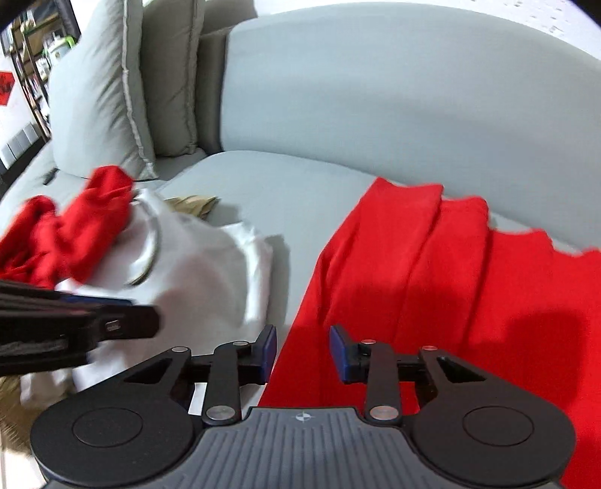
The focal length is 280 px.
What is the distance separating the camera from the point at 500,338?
0.177 meters

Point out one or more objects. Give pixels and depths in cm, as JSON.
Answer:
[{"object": "red garment", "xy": [431, 282], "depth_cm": 20.7}, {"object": "white garment", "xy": [210, 274], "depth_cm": 20.2}, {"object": "stacked sofa cushions", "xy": [101, 94], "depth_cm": 34.6}, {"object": "grey sofa", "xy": [375, 112], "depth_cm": 35.0}]

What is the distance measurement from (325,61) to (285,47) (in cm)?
9.0

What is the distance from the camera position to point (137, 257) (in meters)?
0.176

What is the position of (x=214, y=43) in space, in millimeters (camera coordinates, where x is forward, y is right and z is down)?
(431, -192, -465)

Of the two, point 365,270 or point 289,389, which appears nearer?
point 289,389

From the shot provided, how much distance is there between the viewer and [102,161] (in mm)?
456

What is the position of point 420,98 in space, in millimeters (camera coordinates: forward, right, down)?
(306, 153, -222)

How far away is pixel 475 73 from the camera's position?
24.6cm

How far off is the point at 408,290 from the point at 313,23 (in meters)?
0.433

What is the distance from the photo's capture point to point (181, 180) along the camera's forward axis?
403mm

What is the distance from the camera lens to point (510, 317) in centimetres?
18.6

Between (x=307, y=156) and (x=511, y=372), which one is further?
(x=307, y=156)

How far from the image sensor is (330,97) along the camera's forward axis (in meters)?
0.378

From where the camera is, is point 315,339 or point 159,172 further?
point 159,172

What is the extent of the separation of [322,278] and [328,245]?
38mm

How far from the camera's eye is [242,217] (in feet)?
1.046

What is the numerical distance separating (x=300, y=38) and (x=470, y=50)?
0.887ft
